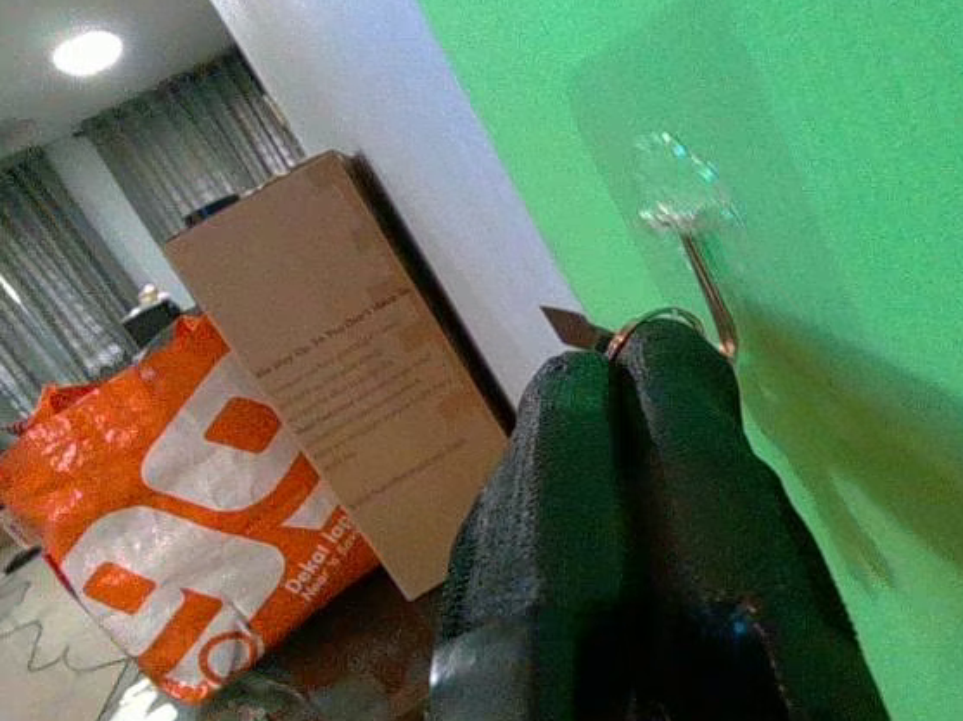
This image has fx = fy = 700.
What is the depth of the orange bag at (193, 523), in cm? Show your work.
Real span ≈ 30.4 cm
Edge pixels: (87, 388), (283, 637)
Span in pixels = √((283 - 87)² + (637 - 388)²) = 317 px
Distance from the camera = focal length × real span / span in pixels = 700 × 30.4 / 317 = 67.1 cm
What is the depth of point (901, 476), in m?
0.09
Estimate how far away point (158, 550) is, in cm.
66.1
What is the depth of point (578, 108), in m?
0.12
